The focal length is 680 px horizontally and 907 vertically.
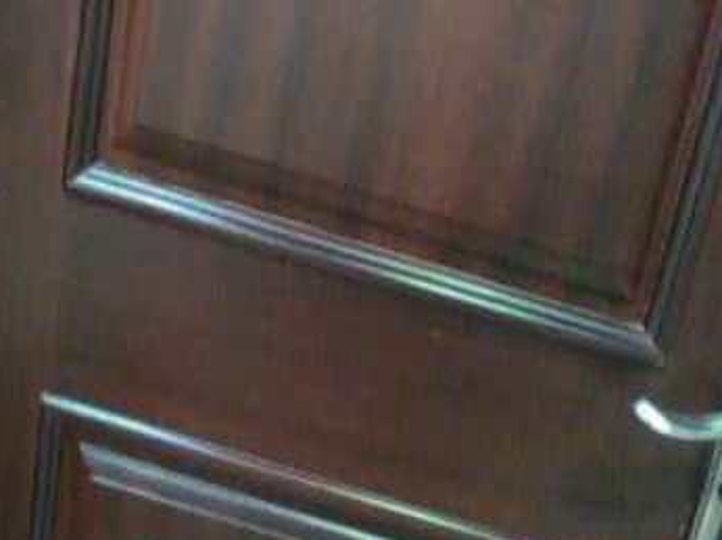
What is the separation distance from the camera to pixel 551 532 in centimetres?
51.7

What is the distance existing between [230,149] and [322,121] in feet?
0.215

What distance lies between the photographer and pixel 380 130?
0.481m

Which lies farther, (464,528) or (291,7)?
(464,528)

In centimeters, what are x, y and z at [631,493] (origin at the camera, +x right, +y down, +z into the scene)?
(19.4, 12.2, 51.5)

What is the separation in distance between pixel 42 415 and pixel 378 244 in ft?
0.890

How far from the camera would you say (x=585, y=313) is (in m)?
0.499

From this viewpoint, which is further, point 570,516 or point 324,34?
point 570,516

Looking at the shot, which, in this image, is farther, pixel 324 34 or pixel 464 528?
pixel 464 528

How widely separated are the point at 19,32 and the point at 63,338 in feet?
0.542

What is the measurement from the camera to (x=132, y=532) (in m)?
0.505

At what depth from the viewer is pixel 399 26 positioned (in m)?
0.474

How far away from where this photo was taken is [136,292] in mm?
484

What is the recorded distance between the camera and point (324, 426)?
1.645ft

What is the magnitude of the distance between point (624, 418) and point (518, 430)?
74 mm

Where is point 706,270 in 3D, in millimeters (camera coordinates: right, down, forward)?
(233, 1, 499)

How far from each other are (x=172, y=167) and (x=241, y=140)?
5.1 centimetres

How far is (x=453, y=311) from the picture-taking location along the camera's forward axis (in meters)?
0.495

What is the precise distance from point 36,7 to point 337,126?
0.710 ft

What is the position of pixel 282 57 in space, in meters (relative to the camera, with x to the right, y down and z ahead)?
(-0.054, -0.109, 0.472)

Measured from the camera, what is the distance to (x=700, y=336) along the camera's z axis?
0.504 metres
